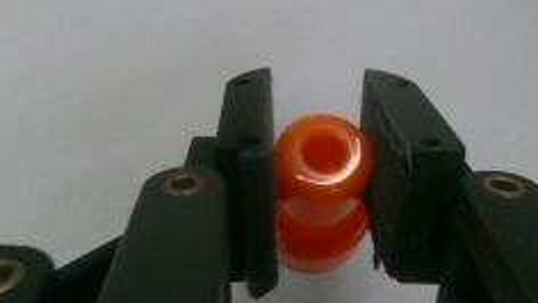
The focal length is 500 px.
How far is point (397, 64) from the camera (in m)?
0.167
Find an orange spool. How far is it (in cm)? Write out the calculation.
Pixel: (324, 158)
Edge pixels: (323, 115), (323, 269)
Apparent span = 269 − 115 = 154 px
Real span ≈ 3.4 cm
Distance = focal length × real span ÷ apparent span = 500 × 3.4 ÷ 154 = 11.0 cm
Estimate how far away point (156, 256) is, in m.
0.063
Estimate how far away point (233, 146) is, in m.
0.083
